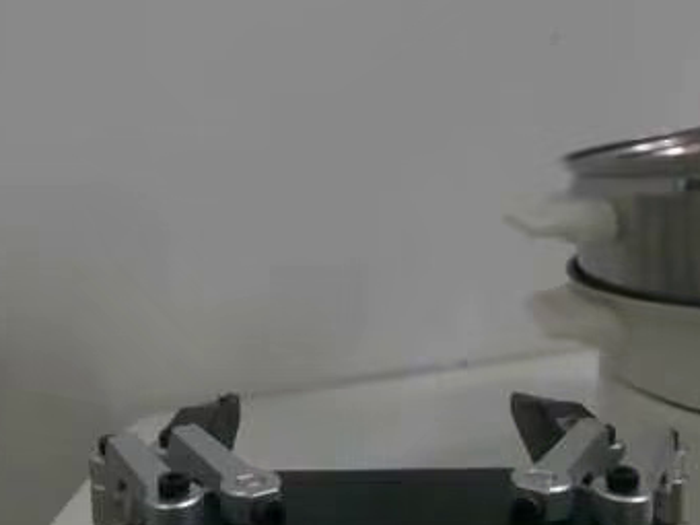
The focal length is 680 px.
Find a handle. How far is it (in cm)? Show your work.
Location: (579, 221)
Edges: (507, 215), (618, 224)
Size in pixels = √((618 - 507)² + (224 - 215)²) = 111 px
Actual size ≈ 6.4 cm
Depth = focal length × actual size / size in pixels = 680 × 6.4 / 111 = 39.2 cm
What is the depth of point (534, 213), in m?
0.394
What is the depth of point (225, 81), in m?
0.684
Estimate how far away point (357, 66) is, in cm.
68.0
